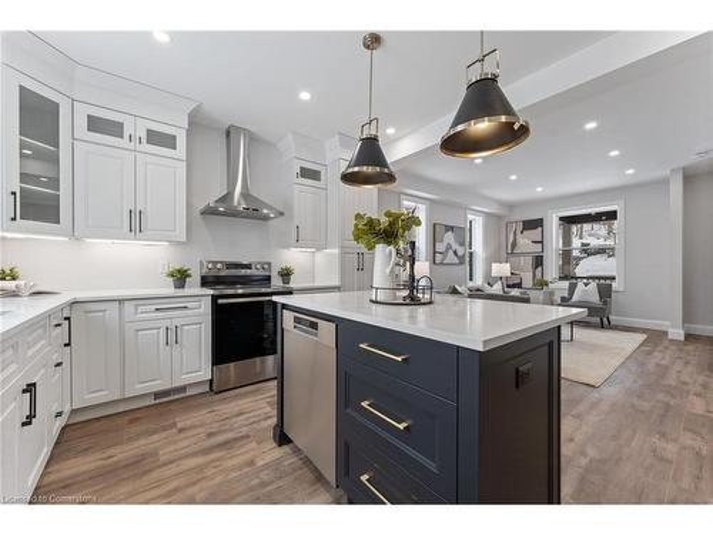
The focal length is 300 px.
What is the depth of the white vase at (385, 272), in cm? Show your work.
Edges: (385, 244), (381, 300)
True size ≈ 33.1 cm
Size in pixels = √((385 - 381)² + (300 - 244)²) = 56 px
Depth = focal length × true size / size in pixels = 300 × 33.1 / 56 = 177.3 cm
